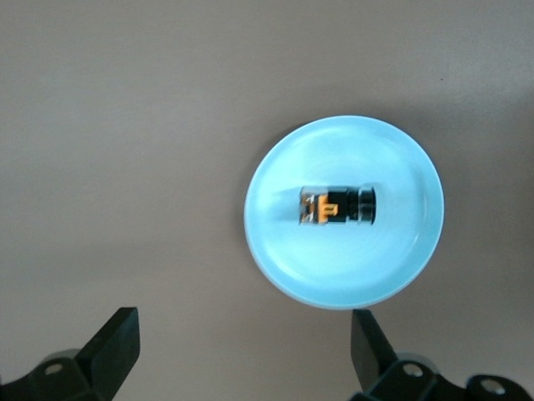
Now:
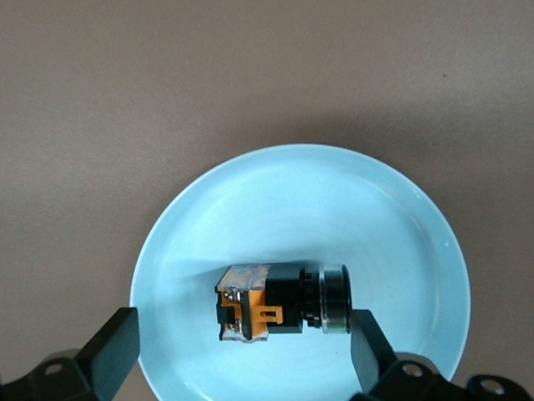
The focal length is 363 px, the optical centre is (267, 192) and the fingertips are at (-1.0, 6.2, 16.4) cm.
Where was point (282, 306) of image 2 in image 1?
[338, 204]
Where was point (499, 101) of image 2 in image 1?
[474, 97]
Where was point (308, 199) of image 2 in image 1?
[353, 149]
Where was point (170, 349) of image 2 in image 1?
[264, 234]
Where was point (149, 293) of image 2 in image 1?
[254, 200]
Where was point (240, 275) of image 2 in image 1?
[312, 188]
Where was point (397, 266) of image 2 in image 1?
[402, 193]
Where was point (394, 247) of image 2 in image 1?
[402, 182]
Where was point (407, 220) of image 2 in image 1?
[411, 166]
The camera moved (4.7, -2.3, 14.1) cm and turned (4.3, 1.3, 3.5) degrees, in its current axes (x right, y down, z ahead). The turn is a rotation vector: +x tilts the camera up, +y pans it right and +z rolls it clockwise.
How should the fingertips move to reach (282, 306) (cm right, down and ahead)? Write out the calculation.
In image 1: (338, 204)
Lens distortion: small
Without the rotation = (338, 204) rotated by (-4.3, -1.3, -3.5) degrees = (331, 227)
Shift in y = 227 - 306 = -79 px
Pixels from centre = 227 - 192 = 35 px
Depth = (focal length * move down - pixels from centre * move ahead) / shift = (363 * (-2.3) - 35 * 14.1) / (-79) = (-834.9 - 493.5) / (-79) = -1328.4 / (-79) = 16.8 cm
Right of the camera = (x - centre x) * depth / focal length = (282 - 267) * 16.8 / 363 = 0.7 cm
Down from the camera = (y - centre y) * depth / focal length = (306 - 192) * 16.8 / 363 = 5.3 cm
Offset = (right, down, depth) - fingertips = (0.7, 5.3, 16.8) - (-1.0, 6.2, 16.4) = (1.7, -0.9, 0.4) cm
Between the fingers? yes
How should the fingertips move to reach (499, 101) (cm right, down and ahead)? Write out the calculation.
In image 1: (474, 97)
Lens distortion: small
Without the rotation = (474, 97) rotated by (-4.3, -1.3, -3.5) degrees = (455, 115)
Shift in x = 455 - 499 = -44 px
Pixels from centre = 455 - 267 = 188 px
Depth = (focal length * move right - pixels from centre * move ahead) / shift = (363 * 4.7 - 188 * 14.1) / (-44) = (1706.1 - 2650.8) / (-44) = -944.7 / (-44) = 21.5 cm
Right of the camera: about 14.0 cm
Down from the camera: about -5.5 cm
Offset = (right, down, depth) - fingertips = (14.0, -5.5, 21.5) - (-1.0, 6.2, 16.4) = (15.0, -11.7, 5.1) cm
Between the fingers? no
